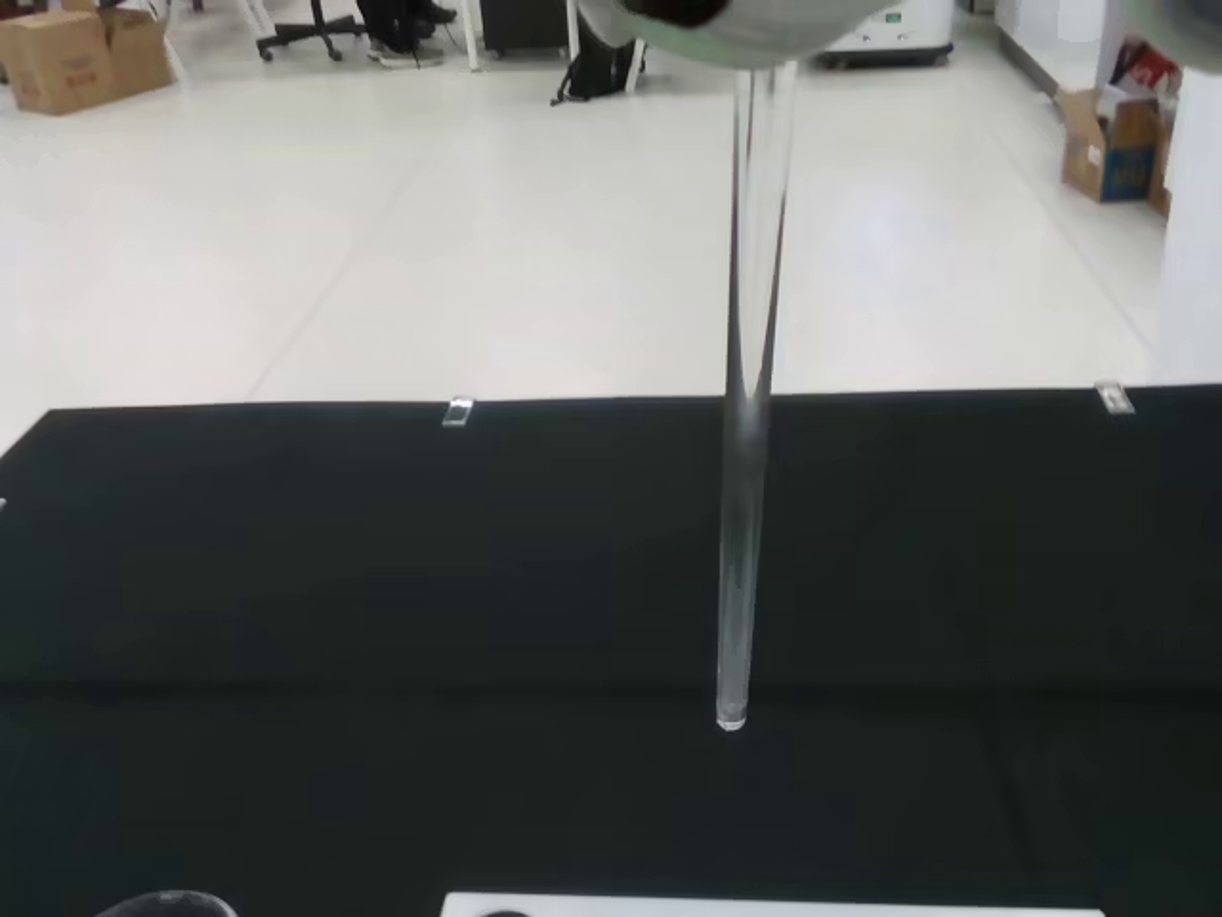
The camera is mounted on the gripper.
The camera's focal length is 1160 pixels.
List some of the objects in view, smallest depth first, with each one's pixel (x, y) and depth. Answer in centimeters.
1. metal clip: [1114, 396], 87.8 cm
2. metal clip: [457, 413], 91.9 cm
3. cardboard box: [1114, 159], 330.1 cm
4. cardboard box: [62, 62], 447.4 cm
5. black backpack: [598, 69], 448.9 cm
6. black office chair: [285, 35], 519.0 cm

